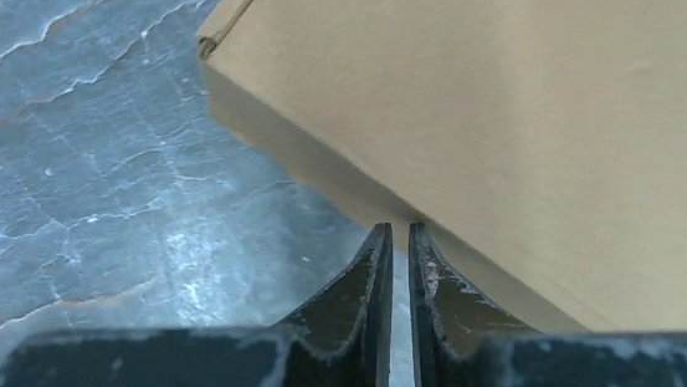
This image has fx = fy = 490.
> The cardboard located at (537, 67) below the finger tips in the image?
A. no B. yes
A
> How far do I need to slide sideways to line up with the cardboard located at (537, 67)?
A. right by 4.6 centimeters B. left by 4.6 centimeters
A
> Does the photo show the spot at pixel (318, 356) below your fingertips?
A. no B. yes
B
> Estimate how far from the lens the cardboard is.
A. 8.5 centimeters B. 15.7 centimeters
B
